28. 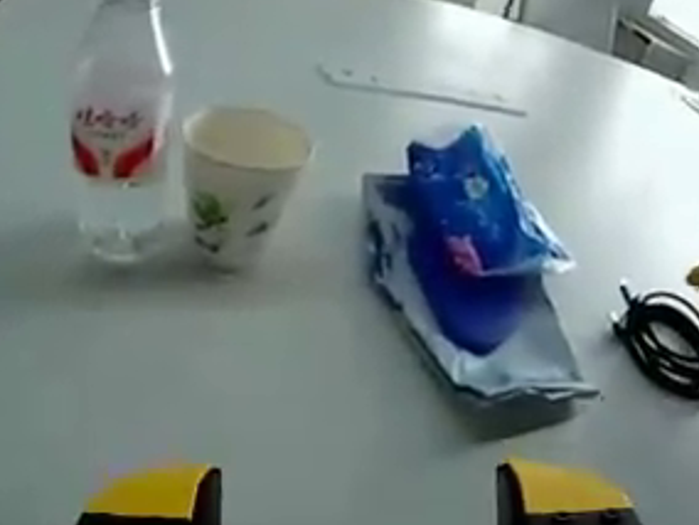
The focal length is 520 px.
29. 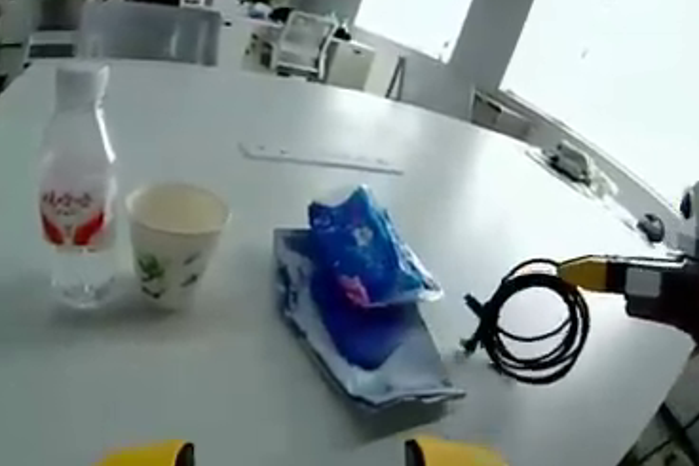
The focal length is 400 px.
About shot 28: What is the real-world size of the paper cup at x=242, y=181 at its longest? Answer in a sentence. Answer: It's about 9.7 cm long.
